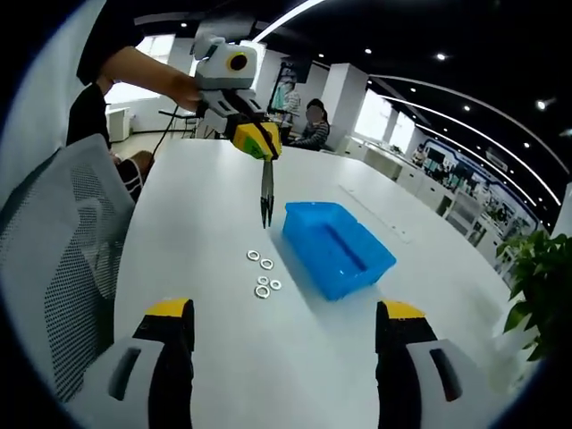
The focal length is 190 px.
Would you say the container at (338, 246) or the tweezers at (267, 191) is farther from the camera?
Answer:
the container
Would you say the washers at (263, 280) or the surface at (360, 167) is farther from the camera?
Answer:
the surface at (360, 167)
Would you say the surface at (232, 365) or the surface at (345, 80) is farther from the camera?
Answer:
the surface at (345, 80)
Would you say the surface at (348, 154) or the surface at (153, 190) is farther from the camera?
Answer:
the surface at (348, 154)
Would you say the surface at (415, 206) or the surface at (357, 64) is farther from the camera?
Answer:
the surface at (357, 64)
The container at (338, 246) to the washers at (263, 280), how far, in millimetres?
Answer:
160 millimeters
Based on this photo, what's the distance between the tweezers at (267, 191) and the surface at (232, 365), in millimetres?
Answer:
186 millimeters
